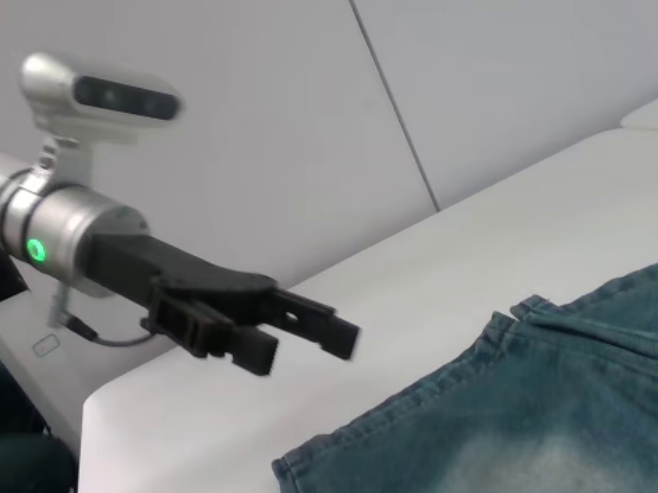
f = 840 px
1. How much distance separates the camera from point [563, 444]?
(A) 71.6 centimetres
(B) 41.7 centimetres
B
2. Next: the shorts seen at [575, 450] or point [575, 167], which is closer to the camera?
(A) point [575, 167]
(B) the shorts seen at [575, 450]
B
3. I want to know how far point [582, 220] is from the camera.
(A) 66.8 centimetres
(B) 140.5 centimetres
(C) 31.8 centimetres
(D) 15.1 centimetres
A
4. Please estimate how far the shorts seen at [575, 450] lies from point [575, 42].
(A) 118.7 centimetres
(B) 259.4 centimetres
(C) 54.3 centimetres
C
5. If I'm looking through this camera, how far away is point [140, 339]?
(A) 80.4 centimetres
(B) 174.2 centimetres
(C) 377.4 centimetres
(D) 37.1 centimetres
A
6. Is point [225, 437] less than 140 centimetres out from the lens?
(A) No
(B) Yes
B
